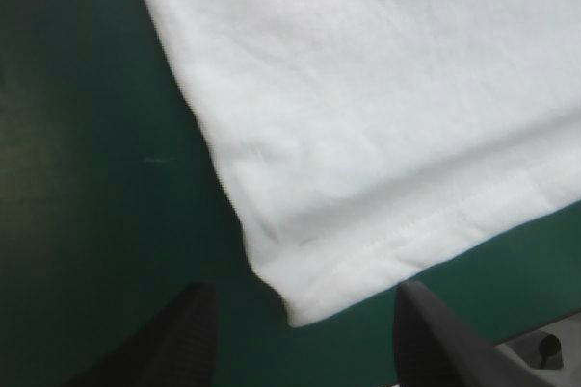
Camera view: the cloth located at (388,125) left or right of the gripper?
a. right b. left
a
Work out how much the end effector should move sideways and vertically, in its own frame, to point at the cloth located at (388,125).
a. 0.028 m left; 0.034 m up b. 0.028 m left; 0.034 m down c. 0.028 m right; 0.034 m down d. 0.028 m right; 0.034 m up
d
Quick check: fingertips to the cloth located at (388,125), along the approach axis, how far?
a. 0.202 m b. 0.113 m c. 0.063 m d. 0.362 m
c
